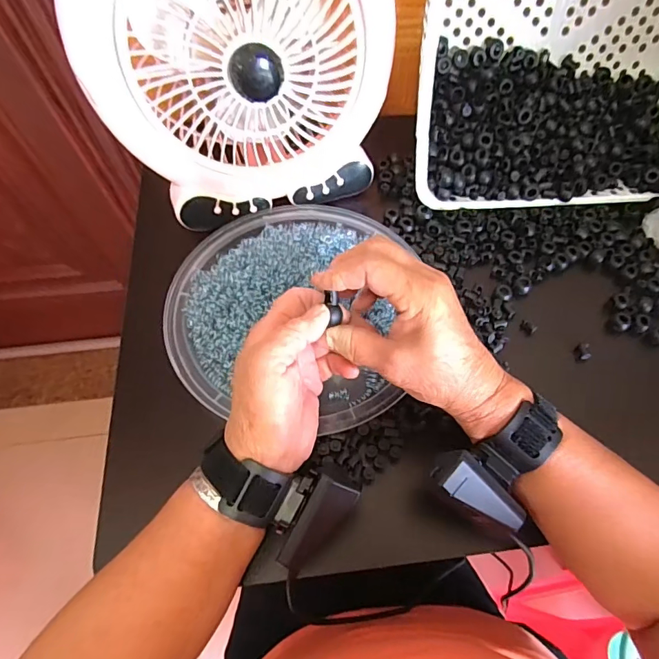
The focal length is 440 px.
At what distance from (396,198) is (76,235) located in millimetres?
747

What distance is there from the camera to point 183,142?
16.54 inches

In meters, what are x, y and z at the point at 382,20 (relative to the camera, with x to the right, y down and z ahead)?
(0.048, -0.249, 0.392)

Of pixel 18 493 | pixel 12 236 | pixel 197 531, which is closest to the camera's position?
pixel 197 531

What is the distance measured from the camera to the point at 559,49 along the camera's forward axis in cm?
47.7

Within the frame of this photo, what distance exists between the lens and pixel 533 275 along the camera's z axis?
1.414 feet

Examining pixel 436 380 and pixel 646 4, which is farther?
pixel 646 4

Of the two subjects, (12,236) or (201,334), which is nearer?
(201,334)

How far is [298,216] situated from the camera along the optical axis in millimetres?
468

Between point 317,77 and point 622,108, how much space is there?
14.03 inches

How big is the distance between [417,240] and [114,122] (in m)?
0.276

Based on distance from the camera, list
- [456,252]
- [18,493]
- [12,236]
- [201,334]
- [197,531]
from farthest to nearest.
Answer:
1. [18,493]
2. [12,236]
3. [456,252]
4. [201,334]
5. [197,531]

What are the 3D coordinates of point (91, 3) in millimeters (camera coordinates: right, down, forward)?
(-152, -210, 337)

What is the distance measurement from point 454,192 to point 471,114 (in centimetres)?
8.1

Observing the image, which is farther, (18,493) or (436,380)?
(18,493)

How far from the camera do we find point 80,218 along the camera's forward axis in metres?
0.940

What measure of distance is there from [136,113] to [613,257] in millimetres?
456

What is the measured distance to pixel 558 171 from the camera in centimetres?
47.2

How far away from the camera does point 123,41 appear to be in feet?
1.166

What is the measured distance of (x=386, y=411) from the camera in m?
0.362

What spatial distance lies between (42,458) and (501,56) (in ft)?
4.167

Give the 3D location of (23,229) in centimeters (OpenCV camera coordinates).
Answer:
(-57.2, -17.9, 94.2)

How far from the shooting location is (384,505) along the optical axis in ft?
1.131
